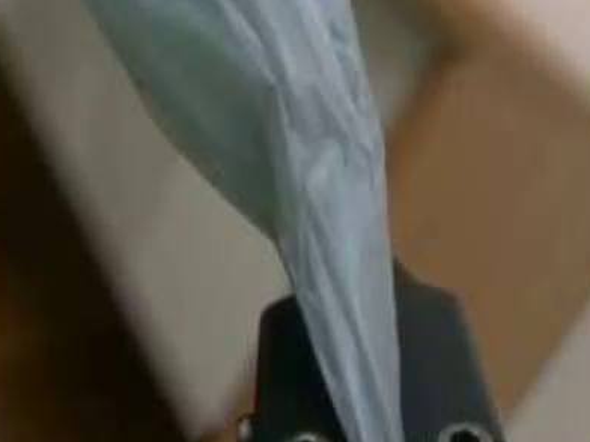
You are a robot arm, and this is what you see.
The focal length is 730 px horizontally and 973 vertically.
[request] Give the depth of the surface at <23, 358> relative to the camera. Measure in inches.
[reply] 23.1 inches
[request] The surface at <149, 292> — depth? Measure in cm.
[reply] 32.4 centimetres
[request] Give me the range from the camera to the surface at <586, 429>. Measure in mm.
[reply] 530 millimetres
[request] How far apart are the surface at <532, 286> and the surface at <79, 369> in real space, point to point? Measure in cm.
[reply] 37.4 centimetres
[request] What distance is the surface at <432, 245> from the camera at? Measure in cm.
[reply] 30.1 centimetres
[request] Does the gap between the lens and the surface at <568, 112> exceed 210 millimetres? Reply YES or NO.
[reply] YES
